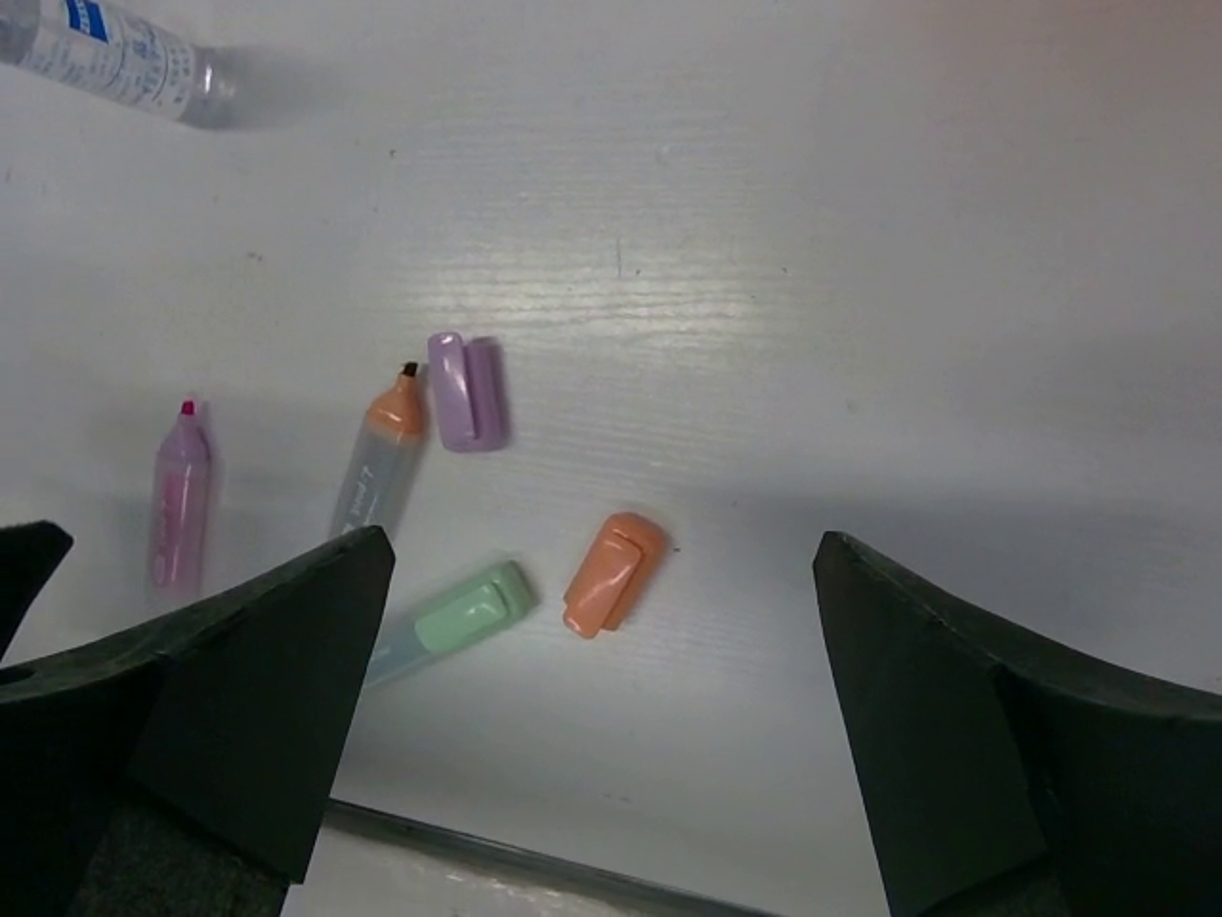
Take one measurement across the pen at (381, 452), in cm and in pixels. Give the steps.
Actual size ≈ 2.4 cm
Edges: (356, 444), (413, 463)
Size in pixels = sqrt((413 - 356)^2 + (463 - 444)^2) = 60 px
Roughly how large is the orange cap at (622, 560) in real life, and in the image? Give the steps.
Actual size ≈ 4.9 cm
Edges: (581, 636), (645, 518)
Size in pixels = sqrt((645 - 581)^2 + (636 - 518)^2) = 134 px
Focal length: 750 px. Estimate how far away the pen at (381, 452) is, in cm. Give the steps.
Depth = focal length * actual size / size in pixels = 750 * 2.4 / 60 = 30.0 cm
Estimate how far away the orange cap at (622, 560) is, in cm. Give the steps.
Depth = focal length * actual size / size in pixels = 750 * 4.9 / 134 = 27.4 cm
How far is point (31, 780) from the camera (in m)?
0.063
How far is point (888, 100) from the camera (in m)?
0.238
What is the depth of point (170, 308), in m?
0.327
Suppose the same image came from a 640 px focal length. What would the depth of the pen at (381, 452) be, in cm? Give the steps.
Depth = focal length * actual size / size in pixels = 640 * 2.4 / 60 = 25.6 cm
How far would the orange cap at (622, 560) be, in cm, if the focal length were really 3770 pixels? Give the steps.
Depth = focal length * actual size / size in pixels = 3770 * 4.9 / 134 = 137.9 cm
